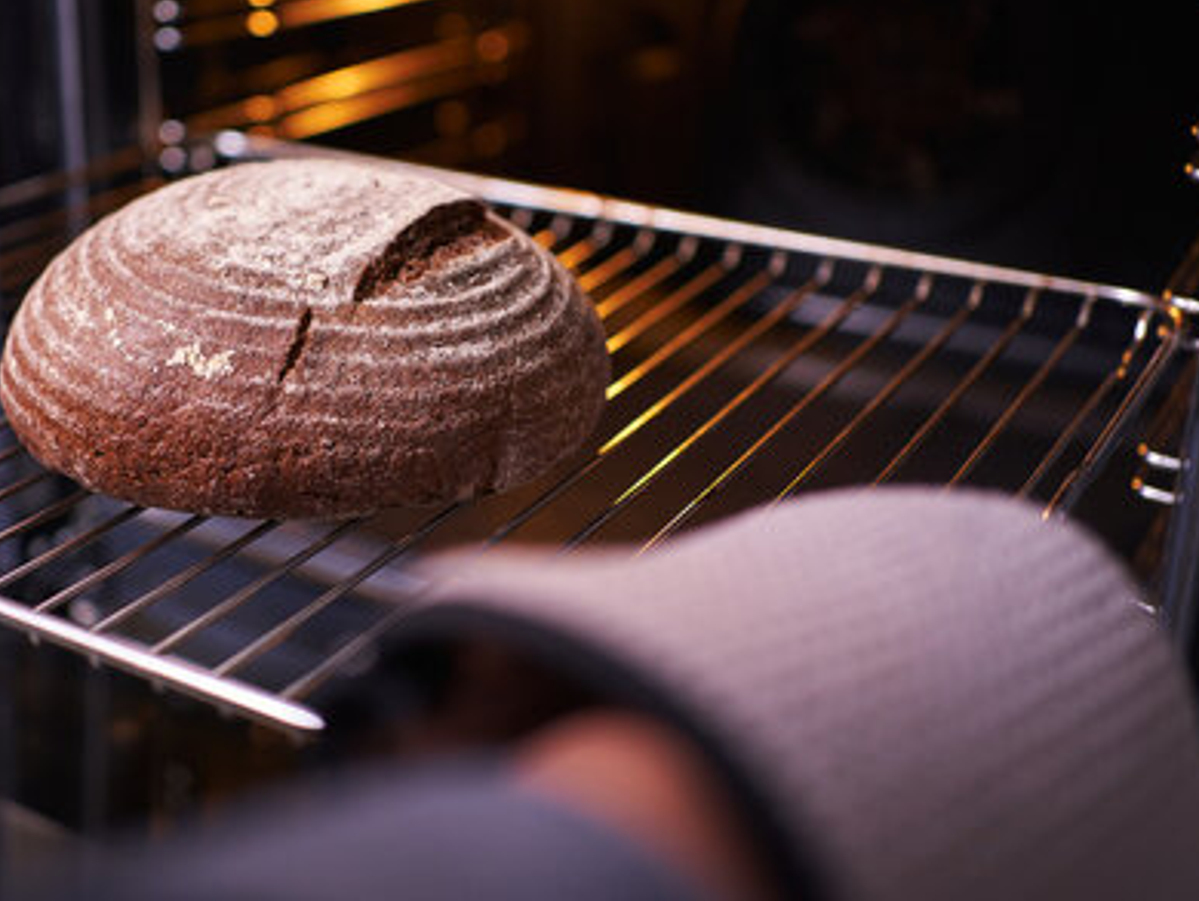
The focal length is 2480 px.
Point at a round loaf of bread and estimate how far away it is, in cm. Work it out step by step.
Pixel: (302, 345)
Edges: (7, 352), (604, 339)
Apparent size = √((604 - 7)² + (352 - 339)²) = 597 px
Real size ≈ 21.0 cm
Distance from the camera = focal length × real size / apparent size = 2480 × 21.0 / 597 = 87.2 cm
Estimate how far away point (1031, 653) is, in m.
0.640
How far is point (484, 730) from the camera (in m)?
0.593
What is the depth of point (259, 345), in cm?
86.0
